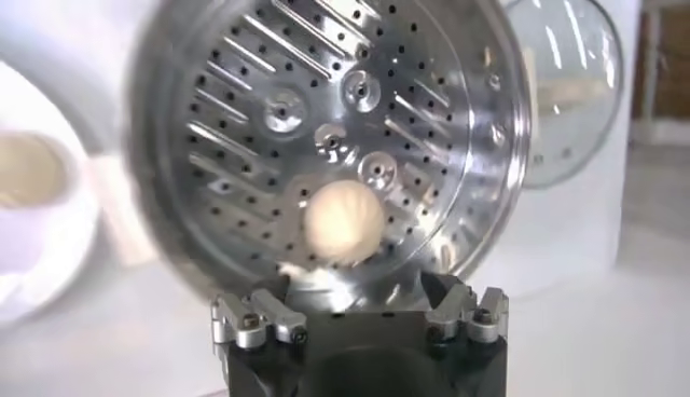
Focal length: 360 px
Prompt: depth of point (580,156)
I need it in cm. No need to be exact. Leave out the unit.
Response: 59

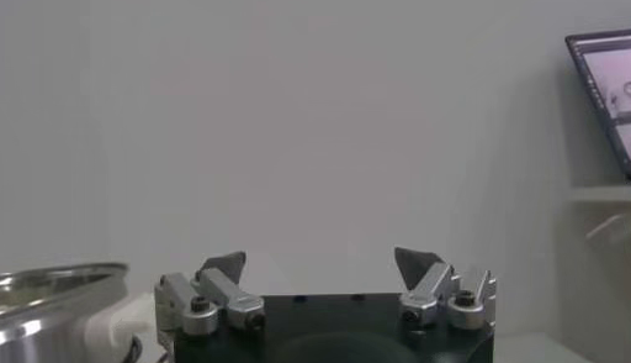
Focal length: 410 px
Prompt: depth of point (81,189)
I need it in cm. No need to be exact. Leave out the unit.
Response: 65

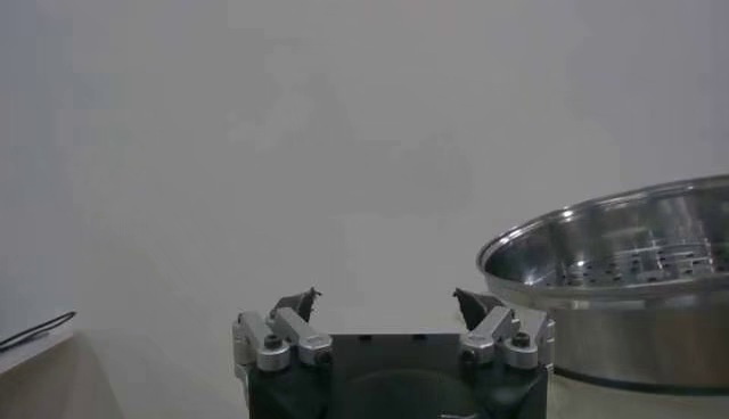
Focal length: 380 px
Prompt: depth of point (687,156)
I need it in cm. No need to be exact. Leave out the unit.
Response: 69

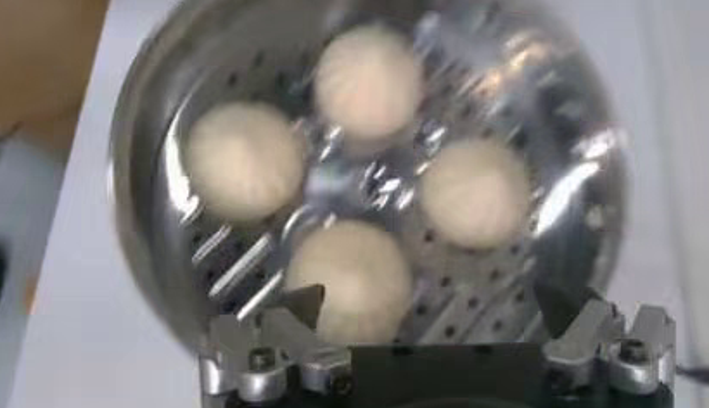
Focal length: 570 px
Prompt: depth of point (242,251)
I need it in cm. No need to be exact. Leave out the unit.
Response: 38

